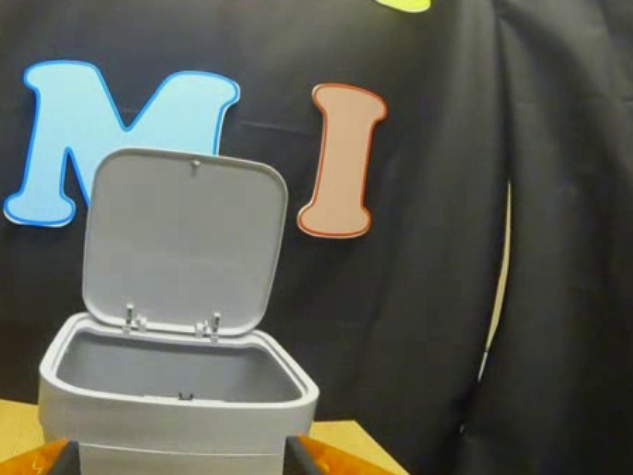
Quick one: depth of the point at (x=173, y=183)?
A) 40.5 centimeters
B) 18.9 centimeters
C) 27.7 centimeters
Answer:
A) 40.5 centimeters
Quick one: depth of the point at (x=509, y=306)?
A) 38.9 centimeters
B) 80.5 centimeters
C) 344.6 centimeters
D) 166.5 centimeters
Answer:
B) 80.5 centimeters
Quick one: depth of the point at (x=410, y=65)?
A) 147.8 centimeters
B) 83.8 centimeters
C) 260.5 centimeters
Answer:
B) 83.8 centimeters
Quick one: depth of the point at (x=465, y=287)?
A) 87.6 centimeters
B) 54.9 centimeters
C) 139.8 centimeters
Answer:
A) 87.6 centimeters
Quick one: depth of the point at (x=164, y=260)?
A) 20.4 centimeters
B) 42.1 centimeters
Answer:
B) 42.1 centimeters
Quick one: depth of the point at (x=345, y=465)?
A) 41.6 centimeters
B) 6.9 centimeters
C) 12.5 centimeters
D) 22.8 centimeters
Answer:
C) 12.5 centimeters
